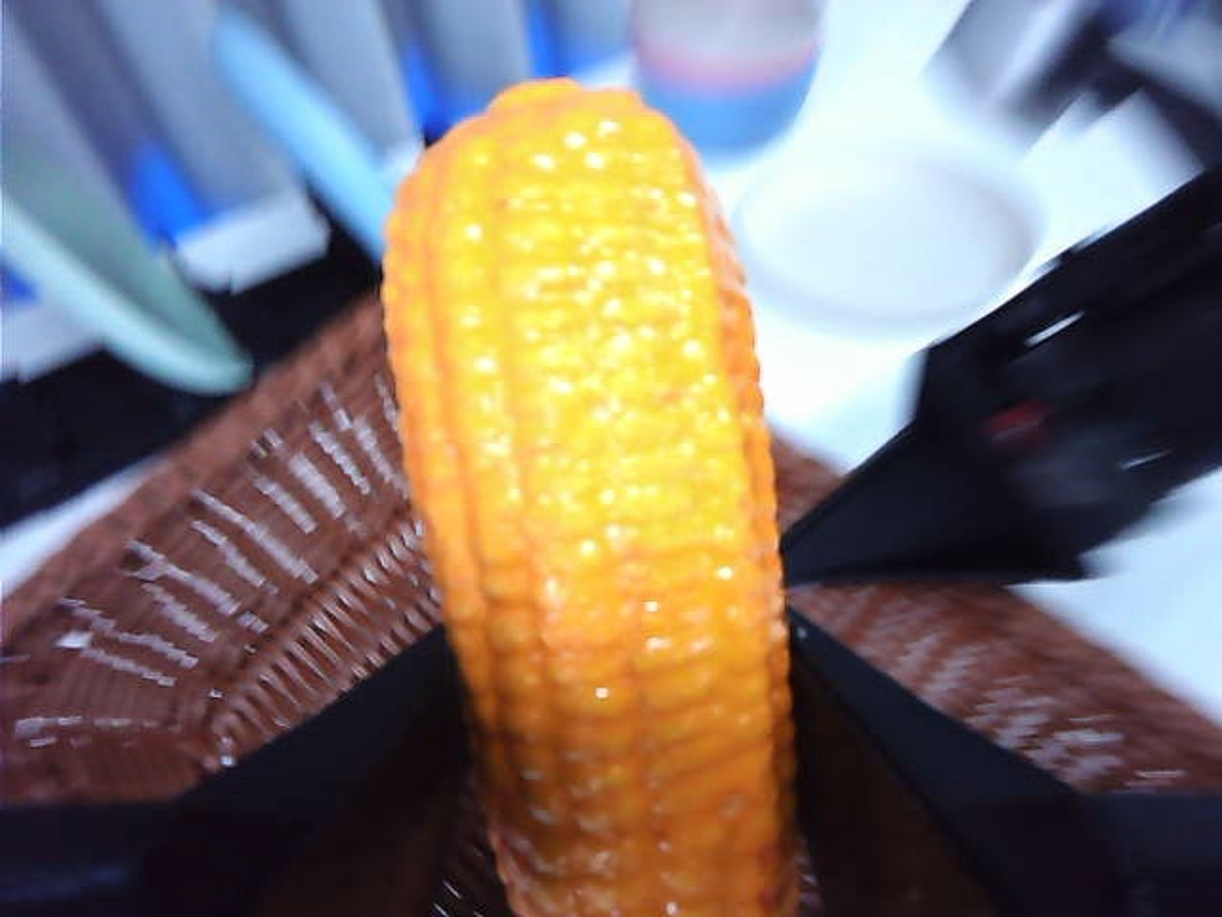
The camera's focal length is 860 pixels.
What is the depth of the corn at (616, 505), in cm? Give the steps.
Real span ≈ 4.2 cm
Edge pixels: (427, 532), (773, 483)
Span in the image = √((773 - 427)² + (532 - 483)²) = 349 px
Distance from the camera = focal length · real span / span in the image = 860 · 4.2 / 349 = 10.3 cm
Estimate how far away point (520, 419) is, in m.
0.095
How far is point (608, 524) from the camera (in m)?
0.096
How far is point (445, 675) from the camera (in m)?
0.108
